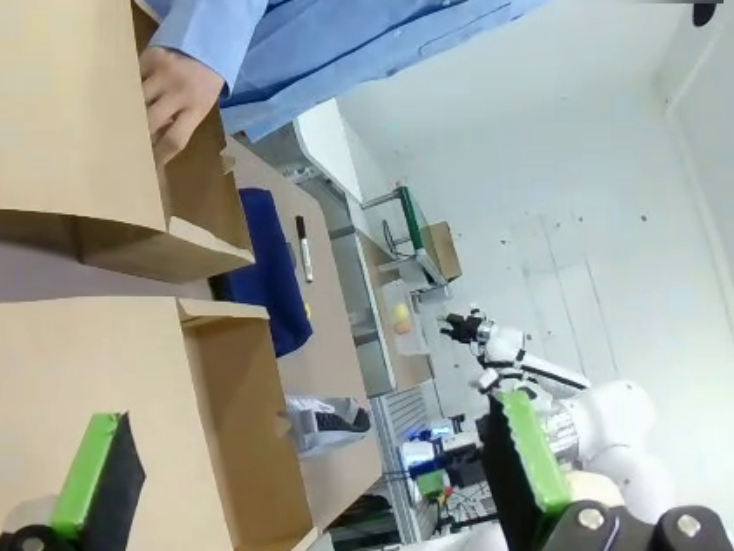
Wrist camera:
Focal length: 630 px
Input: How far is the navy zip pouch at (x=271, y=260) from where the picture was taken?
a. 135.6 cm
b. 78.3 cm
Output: b.
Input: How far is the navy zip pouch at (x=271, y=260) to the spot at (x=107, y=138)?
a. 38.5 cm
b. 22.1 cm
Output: a.
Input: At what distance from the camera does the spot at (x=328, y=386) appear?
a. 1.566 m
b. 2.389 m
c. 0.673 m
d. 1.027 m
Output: d.
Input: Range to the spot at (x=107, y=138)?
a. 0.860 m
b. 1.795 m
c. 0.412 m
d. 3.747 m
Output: c.
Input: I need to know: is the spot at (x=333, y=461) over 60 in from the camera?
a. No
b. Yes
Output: a.
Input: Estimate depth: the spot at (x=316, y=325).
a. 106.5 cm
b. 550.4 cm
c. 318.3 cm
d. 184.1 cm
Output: a.
